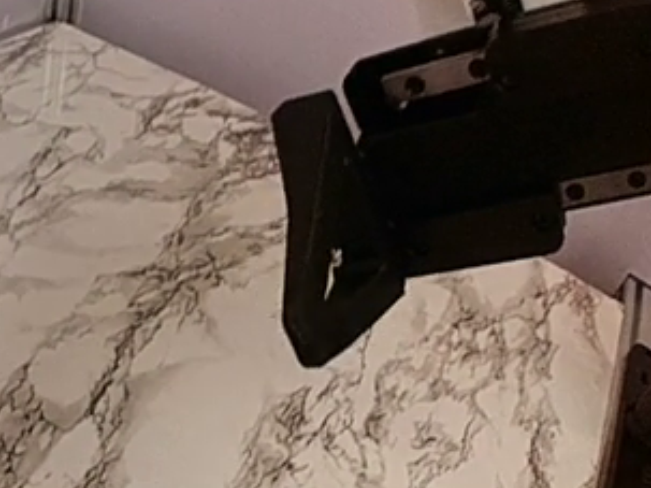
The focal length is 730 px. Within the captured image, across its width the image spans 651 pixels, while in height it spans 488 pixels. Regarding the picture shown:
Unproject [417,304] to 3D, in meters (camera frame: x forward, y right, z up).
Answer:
(0.576, 0.074, -0.047)

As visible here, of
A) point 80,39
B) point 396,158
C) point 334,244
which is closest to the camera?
point 334,244

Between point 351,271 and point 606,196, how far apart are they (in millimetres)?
82

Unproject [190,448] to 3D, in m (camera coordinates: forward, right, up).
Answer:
(0.409, -0.078, -0.120)

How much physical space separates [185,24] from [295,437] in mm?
534

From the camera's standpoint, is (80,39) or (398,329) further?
(80,39)

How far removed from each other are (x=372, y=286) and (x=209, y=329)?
306 mm

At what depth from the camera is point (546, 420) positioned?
20.40 inches

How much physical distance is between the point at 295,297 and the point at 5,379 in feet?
1.030

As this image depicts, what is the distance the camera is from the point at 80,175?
0.578 m

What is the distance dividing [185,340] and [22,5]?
53.3 centimetres

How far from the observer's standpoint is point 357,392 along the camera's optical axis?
1.589 feet

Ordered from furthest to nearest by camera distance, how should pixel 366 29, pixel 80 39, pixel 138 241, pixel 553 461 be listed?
1. pixel 80 39
2. pixel 366 29
3. pixel 138 241
4. pixel 553 461

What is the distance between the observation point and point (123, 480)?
377 millimetres

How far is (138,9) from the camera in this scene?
0.814 metres

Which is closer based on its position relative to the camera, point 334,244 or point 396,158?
point 334,244

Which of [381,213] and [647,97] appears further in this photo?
[381,213]

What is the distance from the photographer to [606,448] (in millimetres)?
513

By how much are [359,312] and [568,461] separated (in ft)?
1.231

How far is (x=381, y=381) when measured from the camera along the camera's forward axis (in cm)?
49.8

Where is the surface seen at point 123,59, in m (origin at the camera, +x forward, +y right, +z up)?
(0.759, -0.218, 0.205)

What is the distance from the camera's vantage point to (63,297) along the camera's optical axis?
1.538 feet

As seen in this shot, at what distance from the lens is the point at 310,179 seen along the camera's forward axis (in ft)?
0.595
